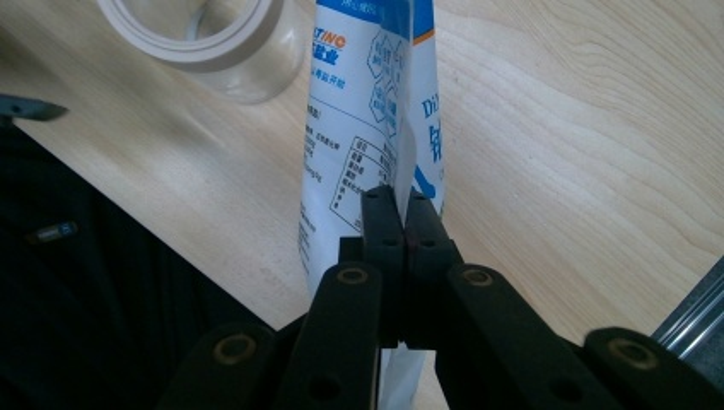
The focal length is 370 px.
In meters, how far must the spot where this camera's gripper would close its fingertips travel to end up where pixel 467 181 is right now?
0.16

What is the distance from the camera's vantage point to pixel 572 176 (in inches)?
10.11

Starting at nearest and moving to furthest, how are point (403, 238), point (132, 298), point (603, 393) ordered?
1. point (603, 393)
2. point (403, 238)
3. point (132, 298)

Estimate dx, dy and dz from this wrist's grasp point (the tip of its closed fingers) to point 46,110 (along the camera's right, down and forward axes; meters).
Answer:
(-0.146, -0.048, 0.048)

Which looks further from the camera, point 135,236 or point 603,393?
point 135,236

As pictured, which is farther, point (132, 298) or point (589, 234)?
point (132, 298)

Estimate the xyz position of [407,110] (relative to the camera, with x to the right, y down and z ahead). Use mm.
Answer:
(12, -25, 98)

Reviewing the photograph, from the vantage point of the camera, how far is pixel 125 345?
298 millimetres

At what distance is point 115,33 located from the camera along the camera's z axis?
9.61 inches

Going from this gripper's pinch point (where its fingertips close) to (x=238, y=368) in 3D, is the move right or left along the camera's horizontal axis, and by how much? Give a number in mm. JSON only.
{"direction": "left", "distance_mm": 26}

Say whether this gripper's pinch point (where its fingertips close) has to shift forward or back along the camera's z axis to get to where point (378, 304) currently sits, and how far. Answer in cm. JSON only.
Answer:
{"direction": "back", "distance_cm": 4.9}

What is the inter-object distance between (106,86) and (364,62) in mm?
222

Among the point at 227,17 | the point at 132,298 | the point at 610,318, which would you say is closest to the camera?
the point at 227,17

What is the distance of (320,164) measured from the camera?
0.406ft

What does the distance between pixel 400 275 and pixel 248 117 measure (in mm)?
204

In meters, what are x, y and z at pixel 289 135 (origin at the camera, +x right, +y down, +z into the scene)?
(-0.049, -0.047, 0.252)

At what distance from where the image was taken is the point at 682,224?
0.855 ft

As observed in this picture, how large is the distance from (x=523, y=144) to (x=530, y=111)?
0.073 ft

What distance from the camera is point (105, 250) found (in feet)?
0.98

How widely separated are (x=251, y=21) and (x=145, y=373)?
0.961ft

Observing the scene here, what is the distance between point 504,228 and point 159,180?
24.0 cm

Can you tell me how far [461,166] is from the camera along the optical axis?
25.5 centimetres

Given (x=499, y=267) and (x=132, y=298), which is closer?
(x=499, y=267)

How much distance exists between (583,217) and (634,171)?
0.156 ft

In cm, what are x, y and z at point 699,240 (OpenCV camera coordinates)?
(24.0, 2.5, 26.2)

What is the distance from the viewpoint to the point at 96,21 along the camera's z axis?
0.798ft

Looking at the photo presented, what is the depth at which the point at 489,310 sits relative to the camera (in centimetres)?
6.3
